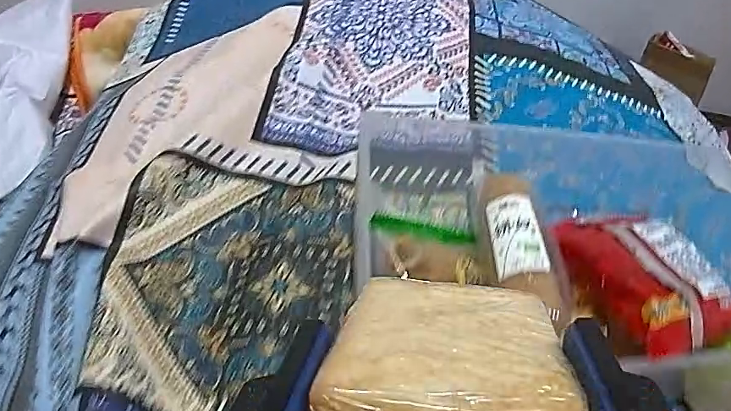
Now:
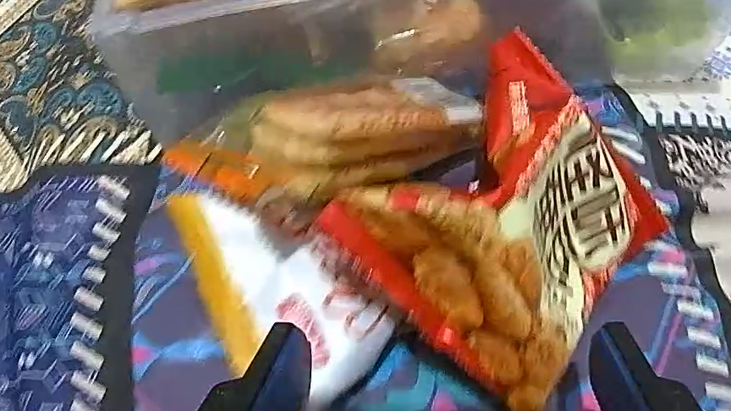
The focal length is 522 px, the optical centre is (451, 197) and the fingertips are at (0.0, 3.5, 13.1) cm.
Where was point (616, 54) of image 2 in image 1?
[688, 377]
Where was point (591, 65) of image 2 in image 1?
[672, 388]
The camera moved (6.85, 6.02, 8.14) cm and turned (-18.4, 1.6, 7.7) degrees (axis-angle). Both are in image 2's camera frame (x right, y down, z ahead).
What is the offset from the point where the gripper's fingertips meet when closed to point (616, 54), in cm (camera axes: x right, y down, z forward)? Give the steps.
Same point in image 1: (688, 377)
Lens distortion: too large to triangulate
Estimated depth ≈ 20.2 cm
Right of the camera ≈ 6.8 cm
Down from the camera ≈ -5.9 cm
From the fingertips = (right, down, depth) − fingertips = (6.8, -5.9, 20.2) − (0.0, 3.5, 13.1) = (6.8, -9.4, 7.1) cm
Would closing now pinch that exact spot? no
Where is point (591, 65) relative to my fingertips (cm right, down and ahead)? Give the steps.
Same point in image 1: (672, 388)
Lens distortion: too large to triangulate
Estimated depth ≈ 20.5 cm
Right of the camera ≈ 5.8 cm
Down from the camera ≈ -5.5 cm
From the fingertips = (right, down, depth) − fingertips = (5.8, -5.5, 20.5) − (0.0, 3.5, 13.1) = (5.8, -9.0, 7.4) cm
Would closing now pinch that exact spot? no
